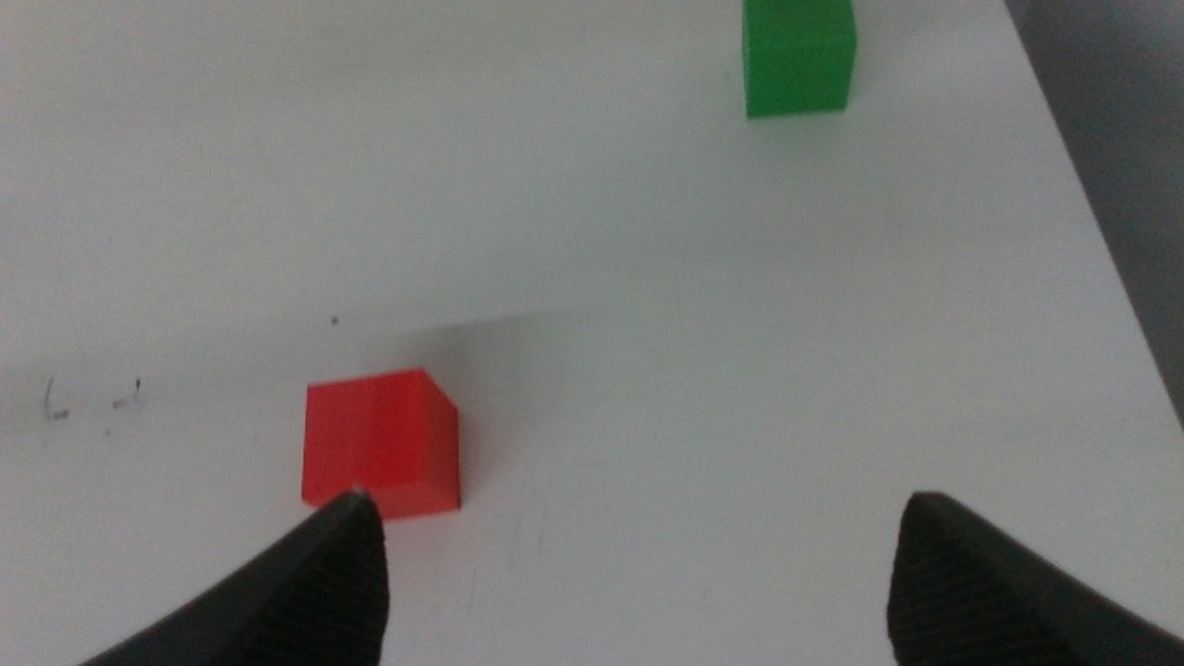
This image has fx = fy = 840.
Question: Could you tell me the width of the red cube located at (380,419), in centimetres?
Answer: ~6.6cm

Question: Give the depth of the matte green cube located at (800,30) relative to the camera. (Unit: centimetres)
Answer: ~39.1cm

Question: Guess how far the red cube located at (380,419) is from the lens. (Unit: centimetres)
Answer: ~33.8cm

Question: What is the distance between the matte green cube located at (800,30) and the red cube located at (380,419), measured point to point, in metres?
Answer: ~0.258m

